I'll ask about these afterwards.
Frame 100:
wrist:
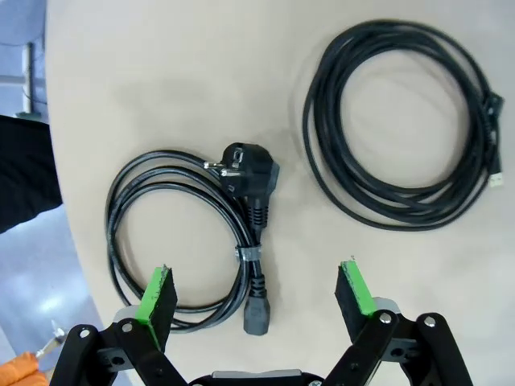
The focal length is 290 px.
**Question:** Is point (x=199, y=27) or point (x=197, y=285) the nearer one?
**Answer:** Point (x=199, y=27) is closest.

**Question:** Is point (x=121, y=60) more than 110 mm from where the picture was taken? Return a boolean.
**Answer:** true

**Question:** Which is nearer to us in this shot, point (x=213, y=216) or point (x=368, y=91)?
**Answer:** Point (x=368, y=91), it seems.

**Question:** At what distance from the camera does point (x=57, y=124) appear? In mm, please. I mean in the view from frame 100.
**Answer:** It's about 250 mm away.

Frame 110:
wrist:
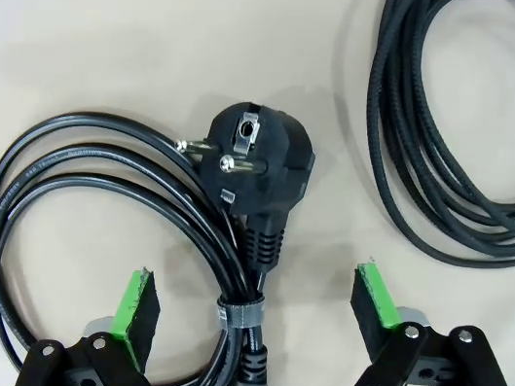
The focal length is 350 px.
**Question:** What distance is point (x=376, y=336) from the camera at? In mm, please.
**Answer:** Depth: 107 mm.

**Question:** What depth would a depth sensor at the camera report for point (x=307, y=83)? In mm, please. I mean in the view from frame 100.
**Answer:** That's 205 mm.

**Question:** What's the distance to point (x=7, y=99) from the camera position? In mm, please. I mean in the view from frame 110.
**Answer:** Roughly 138 mm from the viewpoint.

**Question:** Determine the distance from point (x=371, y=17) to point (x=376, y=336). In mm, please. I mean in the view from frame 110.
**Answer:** Around 125 mm, point to point.

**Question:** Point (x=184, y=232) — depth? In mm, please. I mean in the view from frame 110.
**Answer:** About 144 mm.

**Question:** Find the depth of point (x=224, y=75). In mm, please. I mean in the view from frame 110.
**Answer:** I'd estimate 138 mm.

